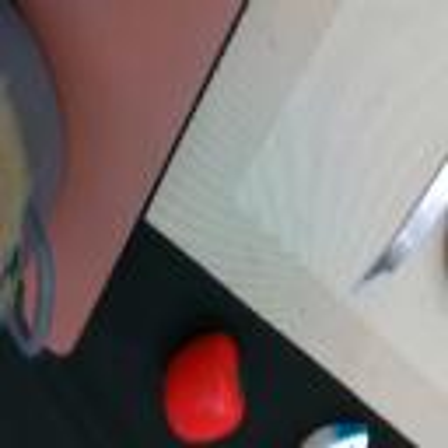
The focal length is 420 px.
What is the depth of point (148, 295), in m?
0.32
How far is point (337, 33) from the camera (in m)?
0.26
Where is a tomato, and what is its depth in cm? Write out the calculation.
Position in the image: (204, 383)
Opposite edges: (166, 386), (243, 386)
Apparent size = 243 - 166 = 77 px
Actual size ~ 5.7 cm
Distance = focal length * actual size / apparent size = 420 * 5.7 / 77 = 31.1 cm
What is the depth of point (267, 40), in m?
0.26
